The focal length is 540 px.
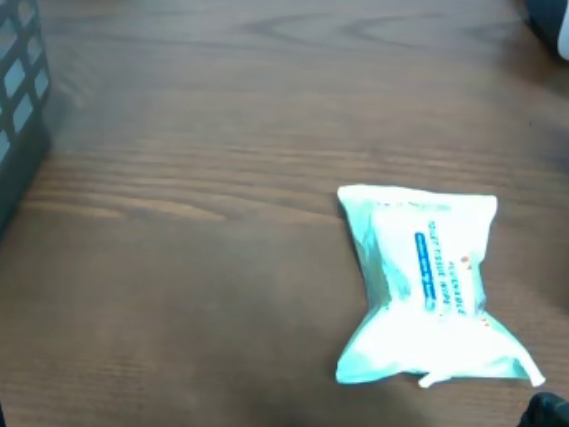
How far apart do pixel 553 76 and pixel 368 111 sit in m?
0.160

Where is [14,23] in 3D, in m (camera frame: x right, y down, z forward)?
(-0.145, -0.101, 0.282)

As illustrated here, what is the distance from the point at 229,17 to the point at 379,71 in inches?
6.18

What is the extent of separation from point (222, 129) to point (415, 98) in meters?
0.147

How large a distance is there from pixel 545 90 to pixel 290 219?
243 mm

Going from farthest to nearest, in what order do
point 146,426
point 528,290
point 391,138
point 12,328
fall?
point 391,138, point 528,290, point 12,328, point 146,426

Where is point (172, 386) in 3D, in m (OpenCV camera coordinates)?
(-0.049, 0.076, 0.232)

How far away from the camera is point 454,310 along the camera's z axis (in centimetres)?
22.5

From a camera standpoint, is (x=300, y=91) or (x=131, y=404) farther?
(x=300, y=91)

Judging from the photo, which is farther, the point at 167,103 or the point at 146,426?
the point at 167,103

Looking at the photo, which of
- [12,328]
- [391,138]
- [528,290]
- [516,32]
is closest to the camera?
[12,328]

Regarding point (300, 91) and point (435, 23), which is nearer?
point (300, 91)

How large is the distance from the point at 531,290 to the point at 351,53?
25.4 centimetres

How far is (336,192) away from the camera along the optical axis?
32.8 cm

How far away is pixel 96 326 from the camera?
254 millimetres

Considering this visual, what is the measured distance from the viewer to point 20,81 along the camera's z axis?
0.296 m

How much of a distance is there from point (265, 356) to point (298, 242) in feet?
0.244

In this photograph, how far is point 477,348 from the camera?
22.1cm

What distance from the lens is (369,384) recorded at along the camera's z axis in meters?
0.237

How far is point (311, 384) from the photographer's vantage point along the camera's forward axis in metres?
0.236

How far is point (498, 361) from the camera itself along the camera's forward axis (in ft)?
0.734

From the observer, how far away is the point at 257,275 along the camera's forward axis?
0.280 meters

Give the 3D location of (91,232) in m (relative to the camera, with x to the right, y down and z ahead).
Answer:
(-0.109, 0.011, 0.298)
